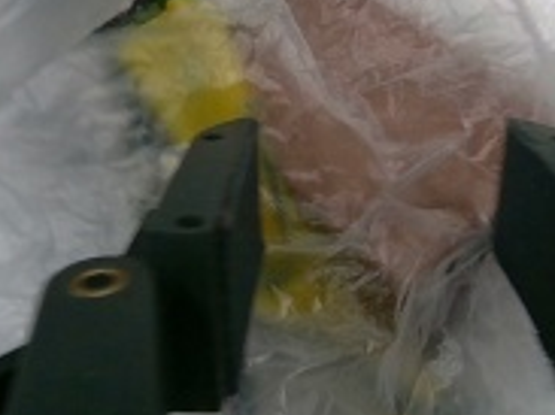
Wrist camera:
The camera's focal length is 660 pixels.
Prompt: I need to know if the spot at pixel x=374, y=162 is closer than 300 millimeters to the camera.
Options: No | Yes
Response: Yes

Prompt: How far off is the spot at pixel x=83, y=292 from whoever took this picture?
Options: 99 millimeters | 70 millimeters | 142 millimeters
Response: 70 millimeters

Prompt: How far away from the viewer does the spot at pixel x=177, y=304 sit?
Options: 76 millimeters | 149 millimeters | 20 millimeters | 39 millimeters
Response: 76 millimeters

Prompt: What's the z-distance of the spot at pixel x=335, y=358 from the camera?
Options: 129 millimeters | 254 millimeters
Response: 129 millimeters

Prompt: At what distance from the camera does the spot at pixel x=122, y=283 appear?
Options: 118 millimeters | 70 millimeters | 196 millimeters | 328 millimeters
Response: 70 millimeters

Prompt: What's the distance to the spot at pixel x=350, y=240 from the camera position?
Options: 82 millimeters | 141 millimeters
Response: 141 millimeters

